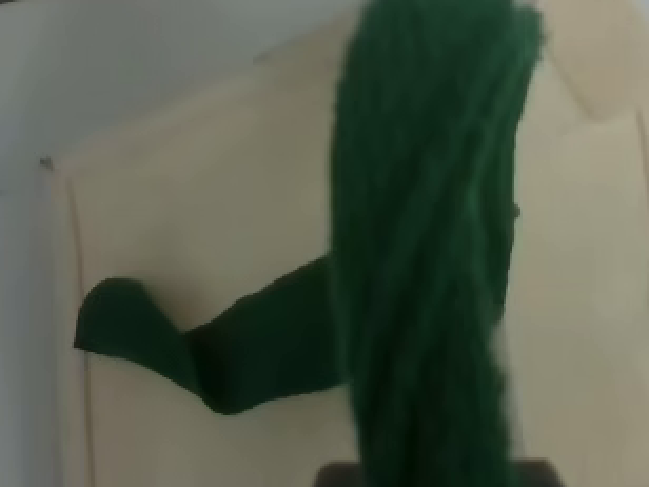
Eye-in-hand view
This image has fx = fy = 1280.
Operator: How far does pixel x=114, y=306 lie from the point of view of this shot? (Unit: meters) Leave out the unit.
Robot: 0.480
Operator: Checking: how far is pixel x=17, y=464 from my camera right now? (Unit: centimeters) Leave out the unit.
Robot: 49.3
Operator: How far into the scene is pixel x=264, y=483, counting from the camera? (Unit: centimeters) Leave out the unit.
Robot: 44.7
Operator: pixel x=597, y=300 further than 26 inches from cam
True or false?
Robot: False.
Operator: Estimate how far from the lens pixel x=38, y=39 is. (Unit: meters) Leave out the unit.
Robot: 0.541
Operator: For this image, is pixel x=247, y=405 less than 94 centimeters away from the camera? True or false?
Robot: True.
